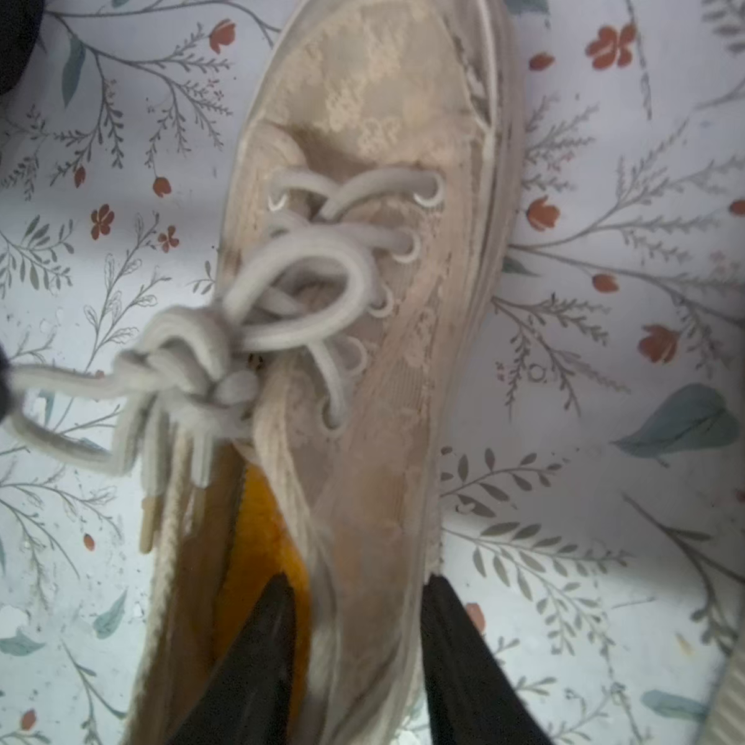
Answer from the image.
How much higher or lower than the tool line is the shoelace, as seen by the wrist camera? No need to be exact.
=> up: 2 inches
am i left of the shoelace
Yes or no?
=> no
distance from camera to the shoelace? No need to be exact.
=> 3 inches
